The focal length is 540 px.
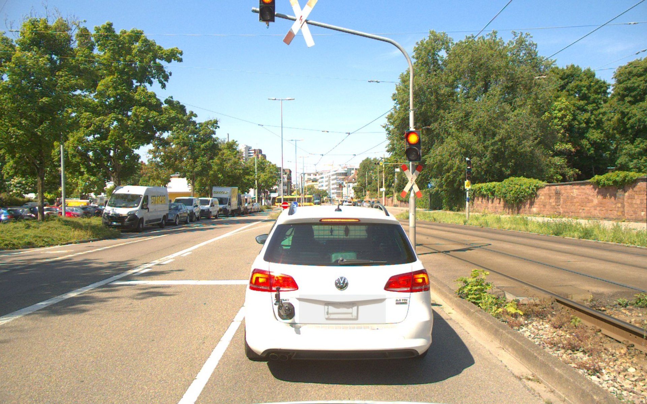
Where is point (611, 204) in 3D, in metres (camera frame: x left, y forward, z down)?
(-14.13, 27.23, 0.25)

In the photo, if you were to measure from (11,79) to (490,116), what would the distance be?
135ft

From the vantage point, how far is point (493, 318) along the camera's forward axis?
6441mm

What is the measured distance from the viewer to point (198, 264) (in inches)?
519

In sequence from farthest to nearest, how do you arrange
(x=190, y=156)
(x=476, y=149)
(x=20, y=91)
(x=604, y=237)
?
(x=190, y=156) → (x=476, y=149) → (x=20, y=91) → (x=604, y=237)

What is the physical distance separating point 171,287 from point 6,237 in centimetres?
1416

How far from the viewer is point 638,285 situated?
27.7 ft

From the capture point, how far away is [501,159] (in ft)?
169

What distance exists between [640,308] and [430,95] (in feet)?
162

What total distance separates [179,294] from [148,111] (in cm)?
2501

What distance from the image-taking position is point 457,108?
54.4 m

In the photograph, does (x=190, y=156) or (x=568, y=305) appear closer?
(x=568, y=305)

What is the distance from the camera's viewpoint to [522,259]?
1223 centimetres

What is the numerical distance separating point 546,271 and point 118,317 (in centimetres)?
746

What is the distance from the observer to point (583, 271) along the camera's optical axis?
400 inches

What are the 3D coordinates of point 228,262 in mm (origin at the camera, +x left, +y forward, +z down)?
(2460, 13348, 1493)

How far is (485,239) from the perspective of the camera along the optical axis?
61.3 ft

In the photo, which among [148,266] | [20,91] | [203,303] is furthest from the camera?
[20,91]

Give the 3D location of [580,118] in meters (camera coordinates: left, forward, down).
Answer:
(-35.79, 77.54, -10.99)

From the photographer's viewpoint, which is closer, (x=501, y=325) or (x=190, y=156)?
(x=501, y=325)

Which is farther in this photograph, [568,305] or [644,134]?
[644,134]

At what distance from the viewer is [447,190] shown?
181 feet

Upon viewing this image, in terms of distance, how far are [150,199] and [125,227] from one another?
2.55 meters
